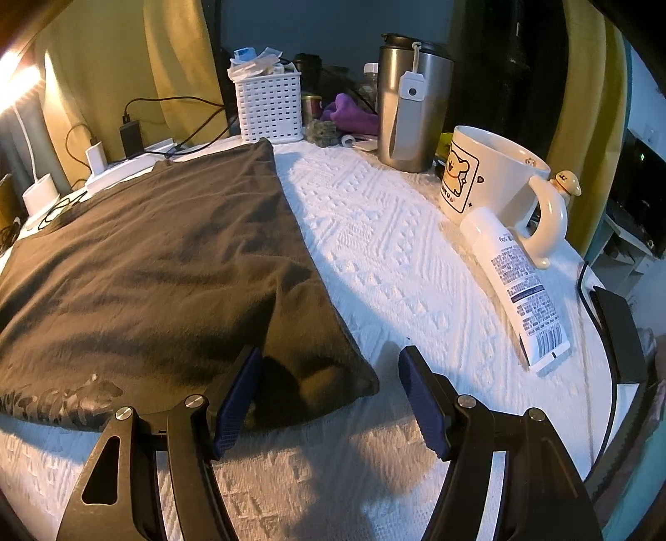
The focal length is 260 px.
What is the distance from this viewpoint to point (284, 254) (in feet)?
0.539

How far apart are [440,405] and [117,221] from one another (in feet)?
1.047

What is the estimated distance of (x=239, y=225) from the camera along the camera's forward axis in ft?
0.595

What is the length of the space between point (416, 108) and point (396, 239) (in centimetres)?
15.1

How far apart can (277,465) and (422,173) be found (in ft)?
1.035

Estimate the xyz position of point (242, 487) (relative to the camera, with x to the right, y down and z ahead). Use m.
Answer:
(-0.039, 0.089, 0.082)

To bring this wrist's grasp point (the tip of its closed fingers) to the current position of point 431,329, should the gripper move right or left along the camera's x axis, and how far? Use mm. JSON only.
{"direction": "right", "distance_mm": 57}

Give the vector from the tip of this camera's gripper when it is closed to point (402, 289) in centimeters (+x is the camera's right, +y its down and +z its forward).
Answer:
(4.4, -3.4, 3.0)

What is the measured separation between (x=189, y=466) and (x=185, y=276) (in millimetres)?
131

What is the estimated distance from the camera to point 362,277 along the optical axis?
165 mm

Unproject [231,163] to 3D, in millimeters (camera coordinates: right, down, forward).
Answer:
(-118, -145, 264)

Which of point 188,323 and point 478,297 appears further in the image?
point 478,297

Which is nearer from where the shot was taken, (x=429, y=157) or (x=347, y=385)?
(x=347, y=385)

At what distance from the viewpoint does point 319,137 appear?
1.072 feet

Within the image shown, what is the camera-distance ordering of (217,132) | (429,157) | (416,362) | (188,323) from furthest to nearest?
(217,132), (429,157), (188,323), (416,362)

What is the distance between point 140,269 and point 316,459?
168 mm

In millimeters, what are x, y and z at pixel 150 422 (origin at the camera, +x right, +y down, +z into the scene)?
(-60, 46, 61)

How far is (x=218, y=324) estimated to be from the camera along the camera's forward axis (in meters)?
0.122

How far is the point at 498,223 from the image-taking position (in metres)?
0.155

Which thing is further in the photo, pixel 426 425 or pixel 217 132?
pixel 217 132

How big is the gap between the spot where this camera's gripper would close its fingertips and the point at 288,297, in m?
0.038

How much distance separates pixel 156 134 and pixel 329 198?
0.416m

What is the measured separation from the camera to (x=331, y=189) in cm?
24.2

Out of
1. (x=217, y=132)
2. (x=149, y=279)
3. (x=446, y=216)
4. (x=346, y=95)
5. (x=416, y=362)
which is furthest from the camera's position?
(x=217, y=132)

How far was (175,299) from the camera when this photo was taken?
0.447 feet

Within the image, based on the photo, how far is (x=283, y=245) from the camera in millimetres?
173

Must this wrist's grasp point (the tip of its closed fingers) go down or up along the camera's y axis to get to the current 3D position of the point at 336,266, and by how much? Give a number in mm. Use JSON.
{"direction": "up", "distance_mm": 49}
